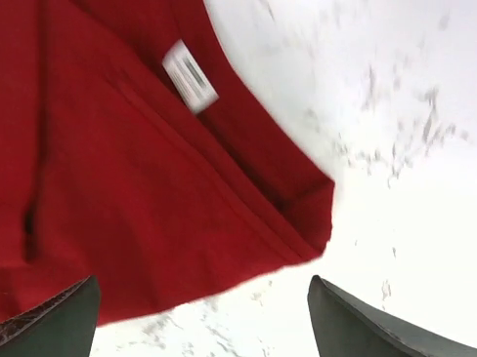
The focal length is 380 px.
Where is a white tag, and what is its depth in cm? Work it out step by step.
Position in the image: (190, 73)
Endpoints: (170, 50), (206, 106)
Size in the image = sqrt((206 - 170)^2 + (106 - 50)^2) = 67 px
Actual size ≈ 3.0 cm
Distance from the camera = focal length * actual size / size in the image = 380 * 3.0 / 67 = 17.0 cm
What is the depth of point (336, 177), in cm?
19.0
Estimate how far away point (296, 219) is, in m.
0.193
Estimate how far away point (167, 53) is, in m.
0.177
